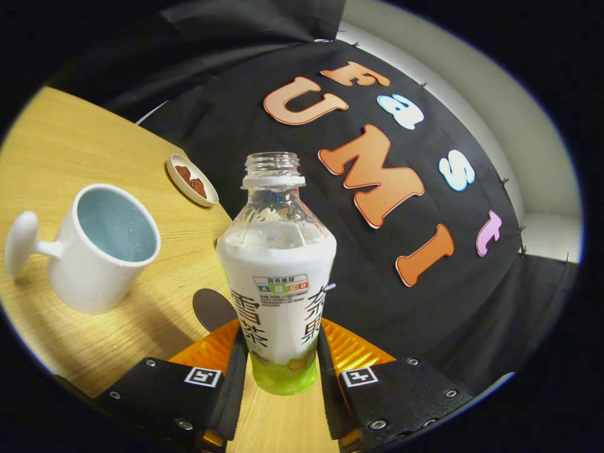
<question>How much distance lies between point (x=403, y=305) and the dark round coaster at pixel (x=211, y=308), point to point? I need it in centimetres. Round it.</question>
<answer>68 centimetres</answer>
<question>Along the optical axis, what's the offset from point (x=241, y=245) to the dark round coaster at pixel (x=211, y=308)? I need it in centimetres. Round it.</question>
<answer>18 centimetres</answer>
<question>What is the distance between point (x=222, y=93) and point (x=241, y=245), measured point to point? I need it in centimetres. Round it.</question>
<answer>97 centimetres</answer>
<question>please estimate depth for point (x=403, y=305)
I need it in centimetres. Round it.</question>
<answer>66 centimetres</answer>
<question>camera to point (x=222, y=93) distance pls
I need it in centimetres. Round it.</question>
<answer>68 centimetres</answer>
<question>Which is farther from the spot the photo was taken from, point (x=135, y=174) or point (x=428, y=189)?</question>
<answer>Point (x=428, y=189)</answer>
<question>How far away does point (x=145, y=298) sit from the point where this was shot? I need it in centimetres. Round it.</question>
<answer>17 centimetres</answer>
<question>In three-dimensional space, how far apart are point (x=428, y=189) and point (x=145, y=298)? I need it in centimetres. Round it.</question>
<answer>87 centimetres</answer>
